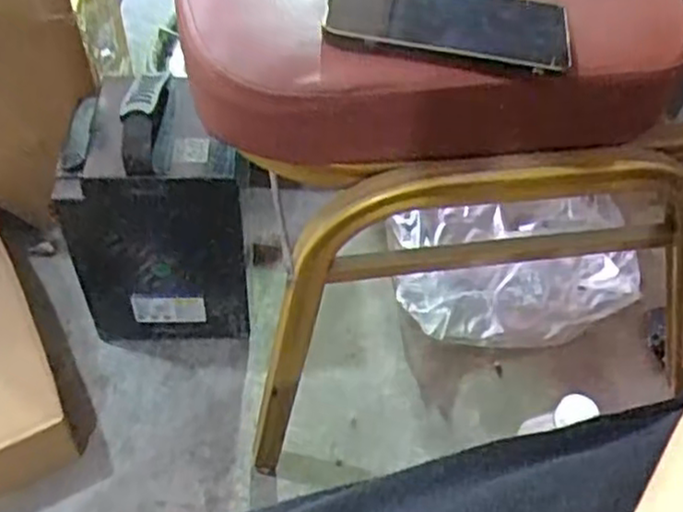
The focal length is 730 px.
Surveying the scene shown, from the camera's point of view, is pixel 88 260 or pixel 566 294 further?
pixel 566 294

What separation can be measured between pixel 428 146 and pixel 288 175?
0.328 feet

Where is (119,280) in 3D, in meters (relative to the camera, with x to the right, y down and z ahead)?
(-0.241, 0.026, 0.787)

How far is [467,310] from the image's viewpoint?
3.086ft

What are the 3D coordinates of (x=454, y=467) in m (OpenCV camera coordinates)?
(0.058, 0.107, 0.369)

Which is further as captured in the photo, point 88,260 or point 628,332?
point 628,332

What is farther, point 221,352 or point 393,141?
point 221,352

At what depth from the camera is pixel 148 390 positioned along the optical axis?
33.00 inches

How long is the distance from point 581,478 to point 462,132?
0.246 meters

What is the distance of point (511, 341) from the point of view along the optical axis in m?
0.917

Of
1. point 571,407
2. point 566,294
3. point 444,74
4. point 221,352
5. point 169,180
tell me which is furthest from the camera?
point 566,294

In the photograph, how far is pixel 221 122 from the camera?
0.480 m

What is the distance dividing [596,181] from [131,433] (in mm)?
555

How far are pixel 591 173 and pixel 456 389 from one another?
40.4 cm

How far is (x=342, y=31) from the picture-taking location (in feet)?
1.528

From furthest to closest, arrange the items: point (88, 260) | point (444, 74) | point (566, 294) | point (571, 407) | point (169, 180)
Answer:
1. point (566, 294)
2. point (88, 260)
3. point (169, 180)
4. point (571, 407)
5. point (444, 74)

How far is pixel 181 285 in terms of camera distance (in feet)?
2.622

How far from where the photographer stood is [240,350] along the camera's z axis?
86.5cm

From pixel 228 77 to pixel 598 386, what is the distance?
665 mm

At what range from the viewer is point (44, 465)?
73.2 centimetres

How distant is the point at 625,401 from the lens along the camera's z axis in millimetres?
903

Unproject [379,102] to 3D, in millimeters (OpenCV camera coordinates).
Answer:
(25, -100, 472)

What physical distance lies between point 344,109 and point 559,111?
0.156 metres
